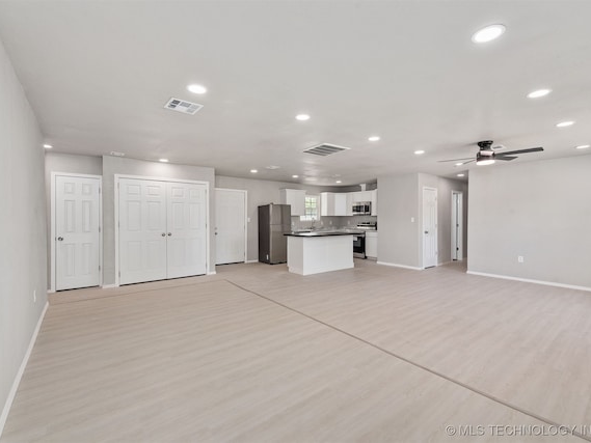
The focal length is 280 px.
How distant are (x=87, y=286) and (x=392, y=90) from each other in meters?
6.28

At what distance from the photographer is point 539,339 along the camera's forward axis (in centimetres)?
311

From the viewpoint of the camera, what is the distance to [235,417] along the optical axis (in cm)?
197

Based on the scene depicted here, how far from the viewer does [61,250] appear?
17.5ft

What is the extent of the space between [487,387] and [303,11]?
3.04 meters

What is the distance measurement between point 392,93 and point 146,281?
5815 millimetres

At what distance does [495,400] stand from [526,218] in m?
5.28

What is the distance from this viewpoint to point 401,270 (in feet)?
23.9

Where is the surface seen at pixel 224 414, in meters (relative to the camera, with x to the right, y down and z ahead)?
(-0.49, 1.36, 2.01)

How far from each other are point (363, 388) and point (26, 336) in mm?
3239

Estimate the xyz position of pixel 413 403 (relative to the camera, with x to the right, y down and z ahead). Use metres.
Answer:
(0.88, 1.35, 2.08)

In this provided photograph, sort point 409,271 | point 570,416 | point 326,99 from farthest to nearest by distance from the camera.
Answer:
point 409,271 > point 326,99 > point 570,416

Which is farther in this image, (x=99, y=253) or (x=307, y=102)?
(x=99, y=253)

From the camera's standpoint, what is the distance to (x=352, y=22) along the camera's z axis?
1707 millimetres

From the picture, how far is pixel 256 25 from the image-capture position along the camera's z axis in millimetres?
1758

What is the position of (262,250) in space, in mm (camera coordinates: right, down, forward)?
(-1005, 894, 8776)

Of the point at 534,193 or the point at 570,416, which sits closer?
the point at 570,416

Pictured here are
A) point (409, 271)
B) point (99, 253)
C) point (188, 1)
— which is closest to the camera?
point (188, 1)

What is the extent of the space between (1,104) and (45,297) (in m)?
3.42

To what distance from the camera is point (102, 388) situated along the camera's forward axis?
92.3 inches

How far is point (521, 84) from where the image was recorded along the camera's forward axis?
8.07ft

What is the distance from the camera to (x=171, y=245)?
637 cm

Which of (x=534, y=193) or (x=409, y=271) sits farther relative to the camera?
(x=409, y=271)
